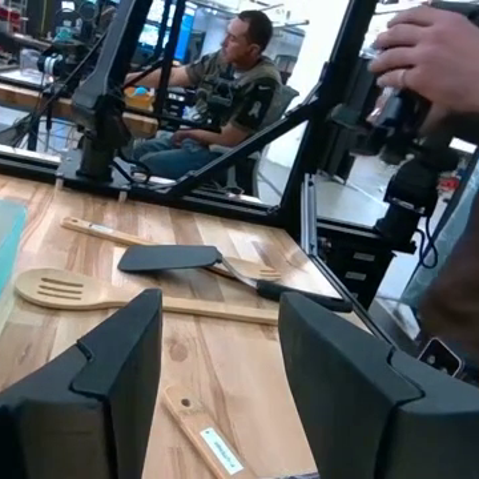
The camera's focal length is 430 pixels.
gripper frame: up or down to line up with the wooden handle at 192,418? down
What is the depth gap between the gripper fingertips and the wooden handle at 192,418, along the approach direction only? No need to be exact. 15cm
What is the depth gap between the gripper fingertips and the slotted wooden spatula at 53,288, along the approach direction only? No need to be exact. 27cm
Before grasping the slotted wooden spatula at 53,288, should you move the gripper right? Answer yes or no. no
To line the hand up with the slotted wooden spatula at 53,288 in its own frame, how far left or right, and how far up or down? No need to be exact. left 14cm, down 12cm
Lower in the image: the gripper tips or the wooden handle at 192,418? the wooden handle at 192,418
